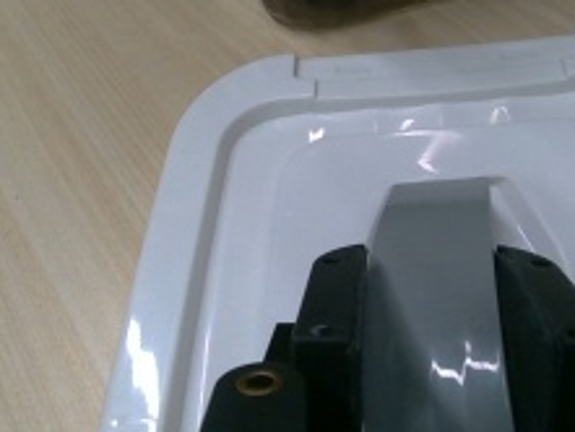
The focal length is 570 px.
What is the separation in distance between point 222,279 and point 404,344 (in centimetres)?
8.2

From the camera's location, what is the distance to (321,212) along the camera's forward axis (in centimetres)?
16.2

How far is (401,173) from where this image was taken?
158 mm

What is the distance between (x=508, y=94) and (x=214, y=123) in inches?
3.65

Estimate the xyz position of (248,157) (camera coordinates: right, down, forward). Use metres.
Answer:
(-0.011, -0.018, 0.179)

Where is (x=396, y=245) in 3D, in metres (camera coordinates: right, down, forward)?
(0.019, 0.005, 0.095)

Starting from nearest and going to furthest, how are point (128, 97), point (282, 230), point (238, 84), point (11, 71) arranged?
point (282, 230) < point (238, 84) < point (128, 97) < point (11, 71)

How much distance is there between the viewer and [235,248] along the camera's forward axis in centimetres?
16.1

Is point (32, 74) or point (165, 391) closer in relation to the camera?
point (165, 391)

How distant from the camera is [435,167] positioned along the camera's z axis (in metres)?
0.158

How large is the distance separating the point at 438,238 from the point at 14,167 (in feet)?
0.528

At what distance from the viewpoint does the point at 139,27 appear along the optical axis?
237 millimetres

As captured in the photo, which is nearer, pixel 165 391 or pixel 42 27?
pixel 165 391

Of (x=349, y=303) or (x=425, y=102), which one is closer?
(x=349, y=303)

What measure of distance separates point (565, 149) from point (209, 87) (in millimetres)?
114

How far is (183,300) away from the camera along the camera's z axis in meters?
0.146

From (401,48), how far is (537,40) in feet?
0.152

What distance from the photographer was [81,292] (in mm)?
171

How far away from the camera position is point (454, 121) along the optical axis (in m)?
0.173

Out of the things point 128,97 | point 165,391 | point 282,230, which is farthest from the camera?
point 128,97

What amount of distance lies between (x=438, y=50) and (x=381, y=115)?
3.3 centimetres

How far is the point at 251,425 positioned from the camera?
6.1cm

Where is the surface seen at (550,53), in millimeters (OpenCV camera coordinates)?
(86, -53, 177)
